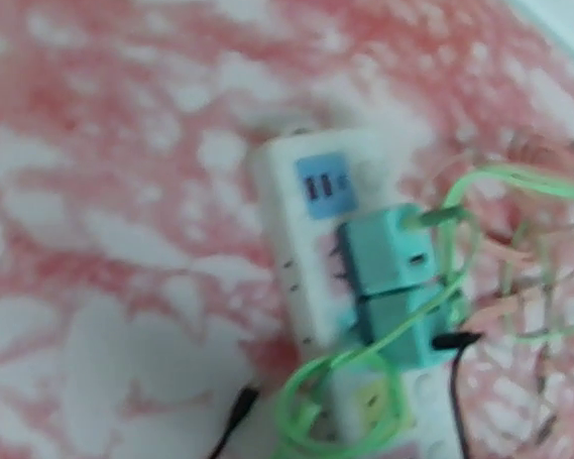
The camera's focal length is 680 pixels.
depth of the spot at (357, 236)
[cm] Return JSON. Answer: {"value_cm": 34.8}
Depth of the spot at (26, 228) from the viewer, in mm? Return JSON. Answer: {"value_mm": 316}
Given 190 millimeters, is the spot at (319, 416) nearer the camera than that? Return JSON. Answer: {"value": false}
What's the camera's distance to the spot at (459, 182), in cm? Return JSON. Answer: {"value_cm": 43.6}
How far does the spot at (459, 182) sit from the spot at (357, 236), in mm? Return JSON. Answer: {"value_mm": 122}
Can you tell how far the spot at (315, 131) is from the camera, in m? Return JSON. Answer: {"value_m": 0.412}
